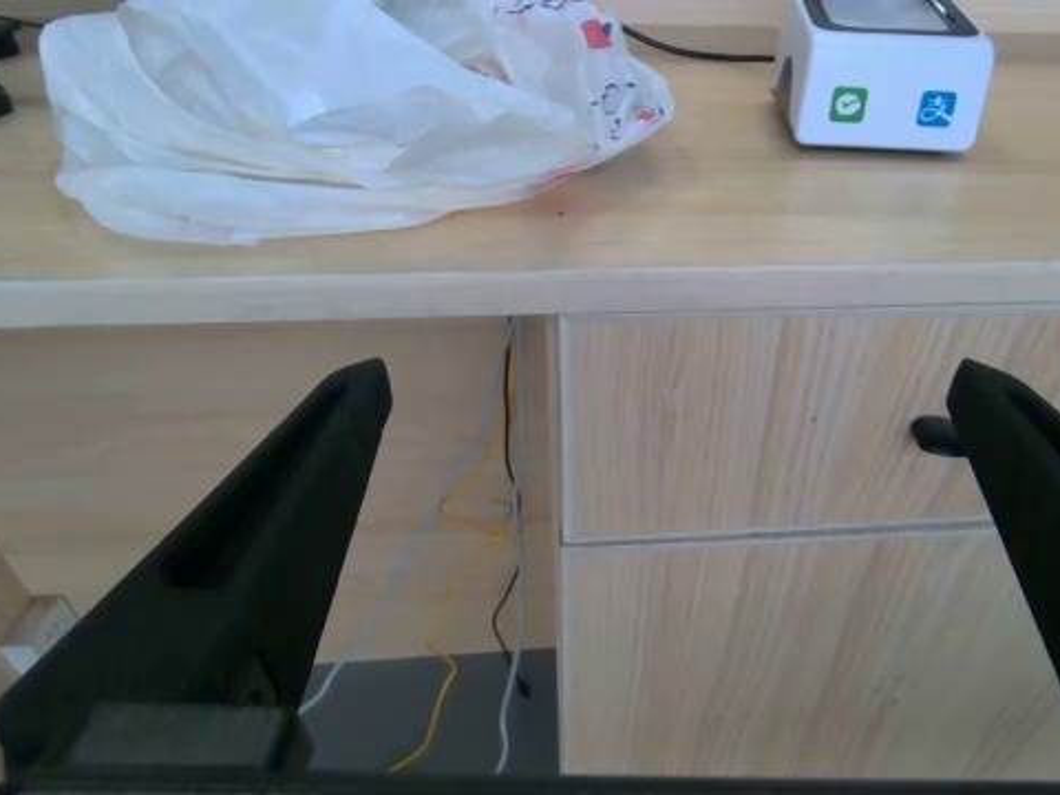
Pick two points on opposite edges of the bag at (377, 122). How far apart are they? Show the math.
Real size ≈ 27.9 cm
Endpoints: (56, 122), (663, 122)
Apparent size = 663 - 56 = 607 px
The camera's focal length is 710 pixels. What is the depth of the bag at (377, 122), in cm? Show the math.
Depth = focal length · real size / apparent size = 710 · 27.9 / 607 = 32.6 cm
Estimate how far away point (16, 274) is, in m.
0.280
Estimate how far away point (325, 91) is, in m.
0.314
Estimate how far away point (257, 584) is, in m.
0.081
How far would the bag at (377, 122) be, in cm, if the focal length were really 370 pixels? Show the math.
Depth = focal length · real size / apparent size = 370 · 27.9 / 607 = 17.0 cm
